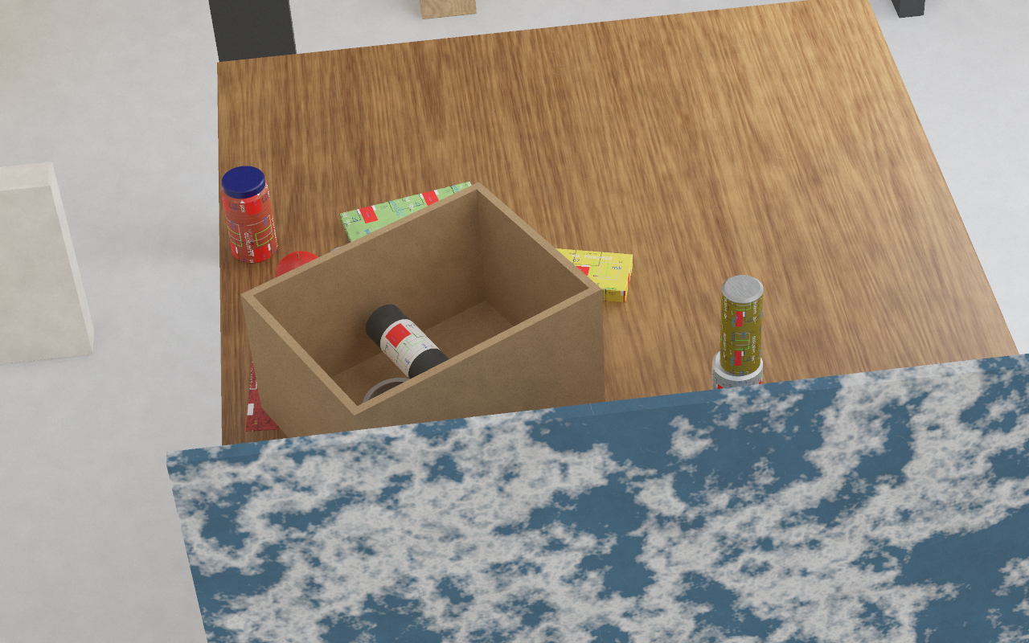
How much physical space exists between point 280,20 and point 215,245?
69.0 centimetres

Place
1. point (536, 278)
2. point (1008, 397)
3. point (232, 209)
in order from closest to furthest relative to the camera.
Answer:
point (1008, 397), point (536, 278), point (232, 209)

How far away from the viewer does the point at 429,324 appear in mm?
3160

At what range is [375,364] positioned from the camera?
311.2 cm

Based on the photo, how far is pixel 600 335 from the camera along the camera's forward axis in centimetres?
293.9

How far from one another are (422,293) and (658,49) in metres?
0.810

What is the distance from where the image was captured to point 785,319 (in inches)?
123.89

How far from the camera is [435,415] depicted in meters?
2.822

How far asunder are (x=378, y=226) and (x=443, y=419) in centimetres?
58.7

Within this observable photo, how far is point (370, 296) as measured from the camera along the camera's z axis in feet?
10.010

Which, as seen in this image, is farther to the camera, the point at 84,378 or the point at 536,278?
the point at 84,378

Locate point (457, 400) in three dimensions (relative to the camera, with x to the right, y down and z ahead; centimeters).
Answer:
(-7.6, 10.7, 283.3)

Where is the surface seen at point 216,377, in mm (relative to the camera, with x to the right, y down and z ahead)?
(-629, 118, 4447)

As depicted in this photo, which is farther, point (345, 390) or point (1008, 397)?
point (345, 390)

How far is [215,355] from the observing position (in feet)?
14.756

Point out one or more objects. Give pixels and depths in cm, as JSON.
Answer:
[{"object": "jar", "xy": [248, 215], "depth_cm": 323.1}]

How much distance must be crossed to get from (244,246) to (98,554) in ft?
3.515

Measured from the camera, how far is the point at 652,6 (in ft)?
17.680
